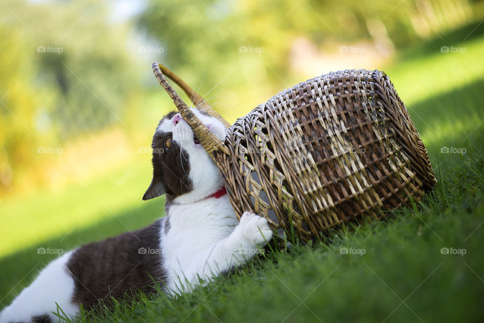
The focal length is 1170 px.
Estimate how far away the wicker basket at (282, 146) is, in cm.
144.2
